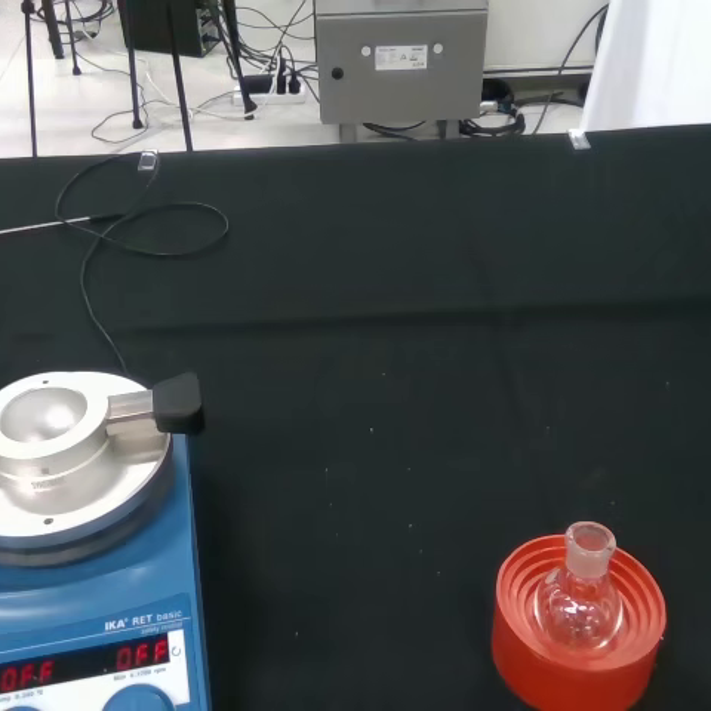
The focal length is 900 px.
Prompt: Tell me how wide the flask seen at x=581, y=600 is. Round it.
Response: about 4 centimetres

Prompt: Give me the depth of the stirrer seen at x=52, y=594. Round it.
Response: about 51 centimetres

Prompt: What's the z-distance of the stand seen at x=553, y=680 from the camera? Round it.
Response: about 50 centimetres

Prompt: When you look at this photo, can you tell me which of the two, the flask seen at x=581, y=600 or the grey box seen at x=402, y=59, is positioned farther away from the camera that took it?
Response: the grey box

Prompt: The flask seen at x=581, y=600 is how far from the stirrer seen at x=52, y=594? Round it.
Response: about 30 centimetres

